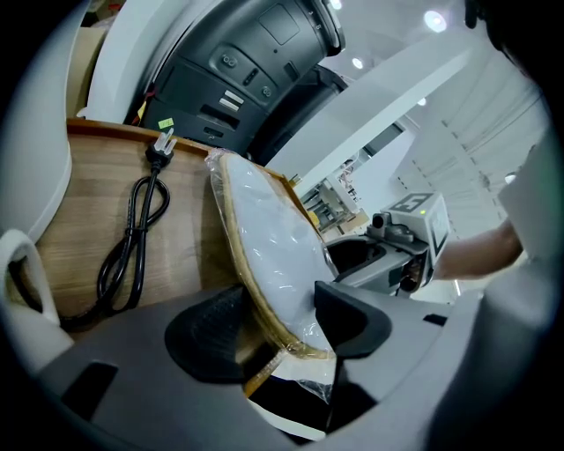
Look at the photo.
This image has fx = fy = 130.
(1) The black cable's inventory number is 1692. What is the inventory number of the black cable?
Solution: The inventory number of the black cable is 1692.
(2) Compare the point at (326, 163) with the point at (285, 289): which one is closer to the camera?
Solution: the point at (285, 289)
(3) How much further from the camera does the point at (363, 173) appear to be than the point at (327, 153)? Roughly is fine.
Solution: 396 centimetres
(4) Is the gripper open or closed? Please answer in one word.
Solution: Open
(5) Are the camera and the spot at (270, 255) separated by more than 8 centimetres? Reply YES or NO.
Solution: YES
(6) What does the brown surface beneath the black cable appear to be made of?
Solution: The brown surface appears to be made of wood.
(7) What's the depth to the point at (375, 175)? Roughly is fine.
Solution: 431 centimetres
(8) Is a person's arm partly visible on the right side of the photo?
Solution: Yes, a person's arm is partly visible on the right side.
